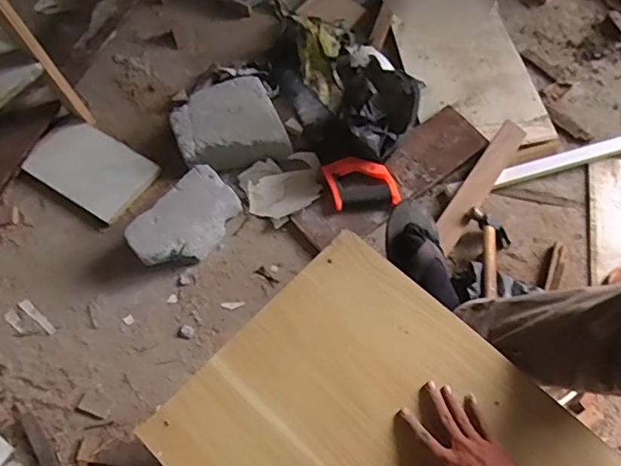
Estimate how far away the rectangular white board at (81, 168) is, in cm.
103.5
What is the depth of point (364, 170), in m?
1.001
